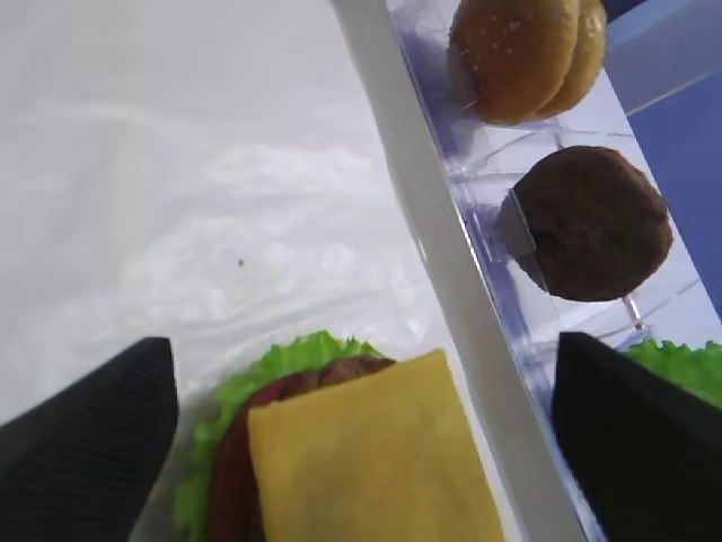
How far does the camera sit from the cheese at column 372, row 463? Answer: Its depth is about 17.3 cm.
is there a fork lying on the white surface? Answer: no, there's no fork on the white surface.
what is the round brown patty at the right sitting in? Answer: a clear plastic bin
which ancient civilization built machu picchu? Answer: the inca
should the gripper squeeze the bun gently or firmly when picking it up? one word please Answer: gently
